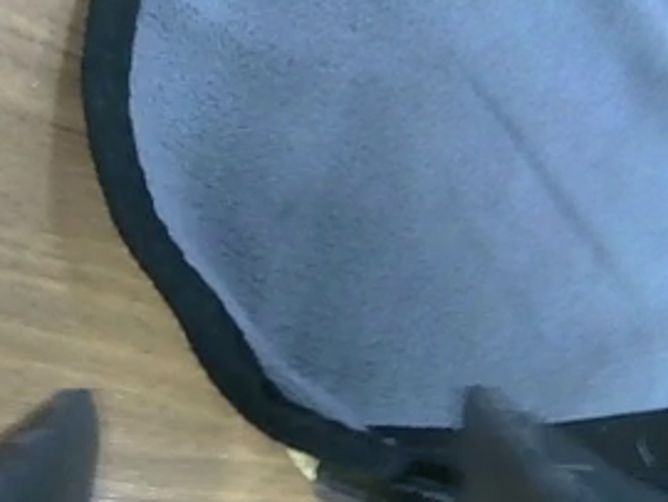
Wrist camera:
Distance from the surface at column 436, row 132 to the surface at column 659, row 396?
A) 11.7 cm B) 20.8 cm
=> A)
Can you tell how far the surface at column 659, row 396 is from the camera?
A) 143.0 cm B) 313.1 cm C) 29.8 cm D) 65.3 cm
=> C)
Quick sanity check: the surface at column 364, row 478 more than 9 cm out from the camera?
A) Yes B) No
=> A)
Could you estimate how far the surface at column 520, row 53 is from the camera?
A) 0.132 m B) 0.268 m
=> B)
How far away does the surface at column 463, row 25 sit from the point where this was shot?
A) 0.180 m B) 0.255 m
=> B)
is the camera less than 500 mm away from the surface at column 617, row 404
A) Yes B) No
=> A)
